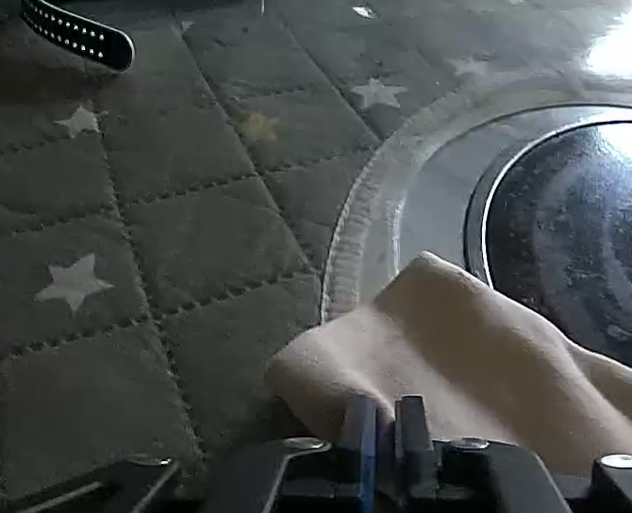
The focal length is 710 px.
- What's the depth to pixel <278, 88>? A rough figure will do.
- It's 12in away.
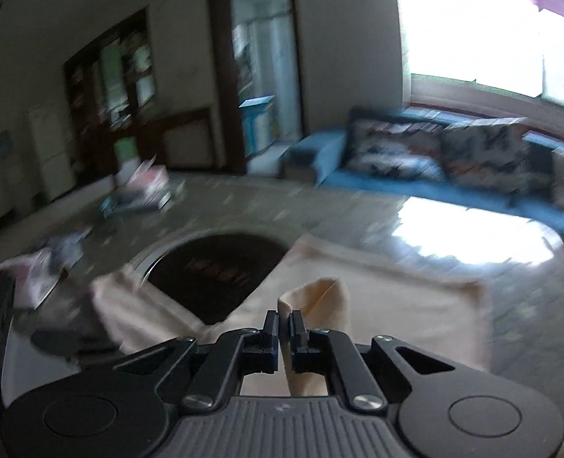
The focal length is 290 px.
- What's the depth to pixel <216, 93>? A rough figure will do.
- It's 94in away.
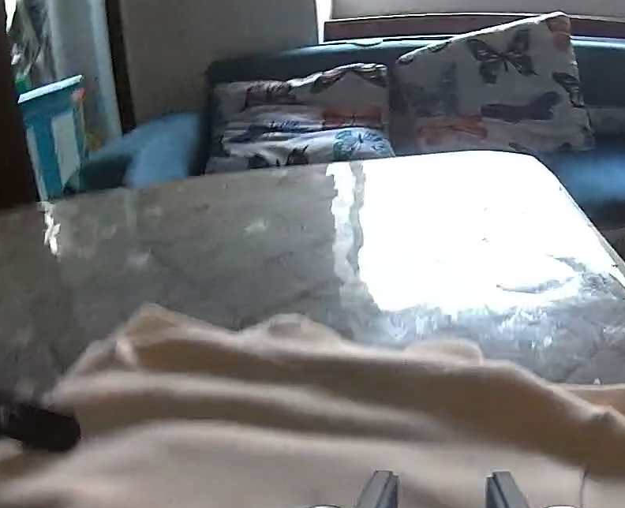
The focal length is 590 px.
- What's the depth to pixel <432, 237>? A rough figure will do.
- It's 15in away.
